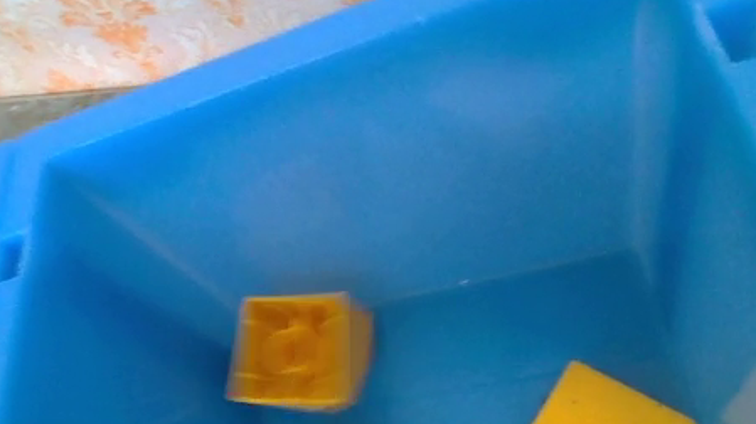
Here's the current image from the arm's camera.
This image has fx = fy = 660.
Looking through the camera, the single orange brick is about 20.5 centimetres away.
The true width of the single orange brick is 4.3 centimetres.
